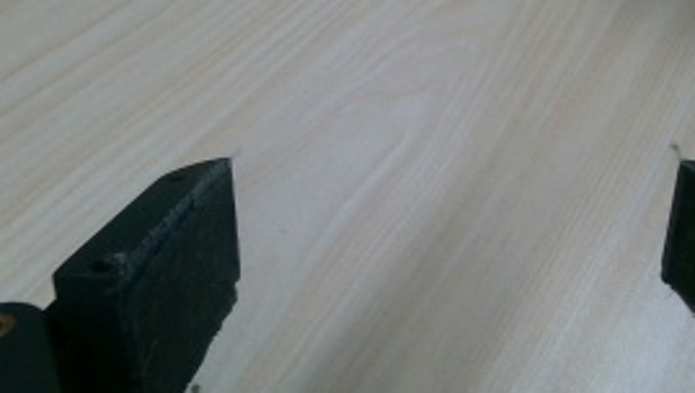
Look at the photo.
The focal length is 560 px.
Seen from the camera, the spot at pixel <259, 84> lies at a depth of 234 mm.
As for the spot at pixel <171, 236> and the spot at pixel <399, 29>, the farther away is the spot at pixel <399, 29>.
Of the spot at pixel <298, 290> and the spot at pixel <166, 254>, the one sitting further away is the spot at pixel <298, 290>.
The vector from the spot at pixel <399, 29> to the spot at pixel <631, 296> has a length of 147 mm.
